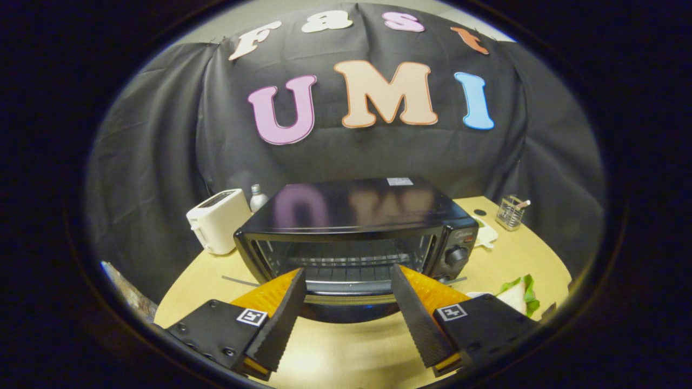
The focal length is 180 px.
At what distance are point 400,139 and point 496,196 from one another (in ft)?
2.026

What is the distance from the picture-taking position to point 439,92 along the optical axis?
477 mm

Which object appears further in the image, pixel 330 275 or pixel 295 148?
pixel 295 148

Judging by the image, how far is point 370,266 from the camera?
0.335 m

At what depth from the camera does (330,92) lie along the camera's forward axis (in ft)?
1.654

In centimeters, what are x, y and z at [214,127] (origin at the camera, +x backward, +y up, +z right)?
(-54.9, 38.3, -60.4)

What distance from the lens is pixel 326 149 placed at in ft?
2.010

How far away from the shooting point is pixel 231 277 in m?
0.321

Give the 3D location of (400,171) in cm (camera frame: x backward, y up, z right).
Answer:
(-63.8, 13.0, 19.2)

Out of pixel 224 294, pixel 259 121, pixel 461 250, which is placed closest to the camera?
pixel 461 250

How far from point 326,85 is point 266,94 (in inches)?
9.54

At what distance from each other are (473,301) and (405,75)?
71.5cm

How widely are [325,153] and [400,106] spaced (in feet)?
1.102

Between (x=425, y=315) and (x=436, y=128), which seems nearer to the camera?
(x=425, y=315)

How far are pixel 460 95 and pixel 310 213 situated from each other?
741 mm

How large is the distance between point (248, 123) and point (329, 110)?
1.101 feet

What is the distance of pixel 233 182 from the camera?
672mm

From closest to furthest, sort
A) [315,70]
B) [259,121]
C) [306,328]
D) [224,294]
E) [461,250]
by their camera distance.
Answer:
[461,250] → [306,328] → [224,294] → [315,70] → [259,121]

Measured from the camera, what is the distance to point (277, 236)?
0.192 meters

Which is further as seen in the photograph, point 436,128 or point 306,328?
point 436,128

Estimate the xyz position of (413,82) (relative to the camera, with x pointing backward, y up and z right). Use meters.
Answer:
(-0.467, 0.492, 0.229)

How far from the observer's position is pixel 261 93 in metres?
0.503

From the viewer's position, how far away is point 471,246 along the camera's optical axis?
0.629 feet
